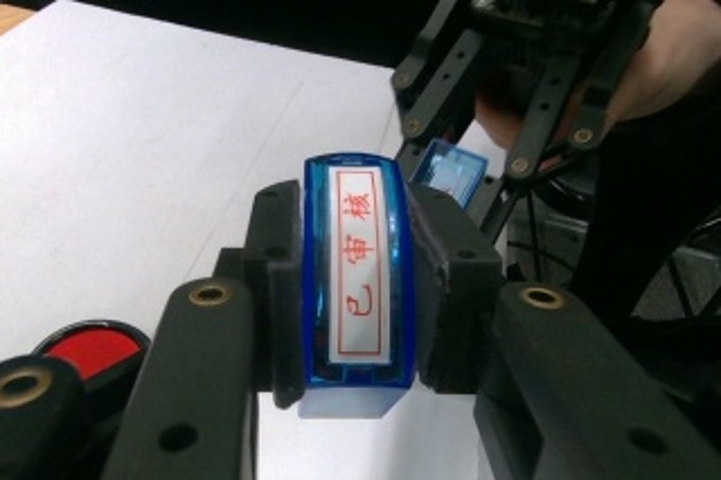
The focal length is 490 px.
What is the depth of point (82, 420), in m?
0.065
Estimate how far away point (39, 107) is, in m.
0.410
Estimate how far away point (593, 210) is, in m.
0.407
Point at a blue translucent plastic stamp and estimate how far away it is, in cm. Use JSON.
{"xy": [357, 240], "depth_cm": 10.1}
